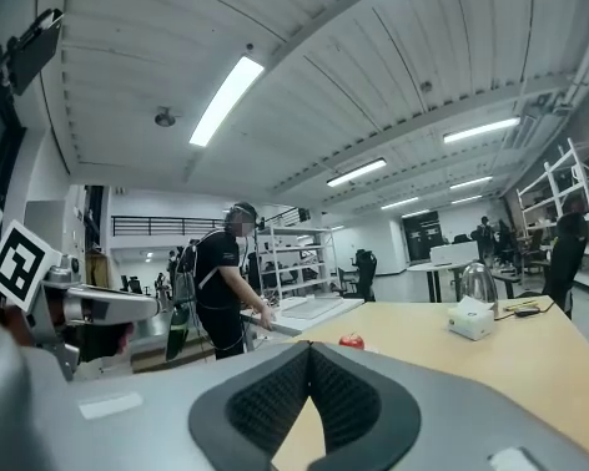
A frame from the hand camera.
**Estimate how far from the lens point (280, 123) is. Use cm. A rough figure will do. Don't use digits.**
two hundred thirty-one centimetres

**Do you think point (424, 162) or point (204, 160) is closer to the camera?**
point (204, 160)

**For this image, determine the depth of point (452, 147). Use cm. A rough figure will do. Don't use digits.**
two hundred eighty-five centimetres

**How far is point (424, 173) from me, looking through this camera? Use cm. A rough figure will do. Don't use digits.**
three hundred seventy centimetres

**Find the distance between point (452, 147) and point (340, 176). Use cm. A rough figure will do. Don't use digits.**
two hundred forty centimetres

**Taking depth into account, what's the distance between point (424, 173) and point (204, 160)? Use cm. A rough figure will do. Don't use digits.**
four hundred fifty-one centimetres

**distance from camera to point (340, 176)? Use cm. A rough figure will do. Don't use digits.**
three hundred thirty-two centimetres

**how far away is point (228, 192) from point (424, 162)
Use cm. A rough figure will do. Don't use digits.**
four hundred twenty-six centimetres

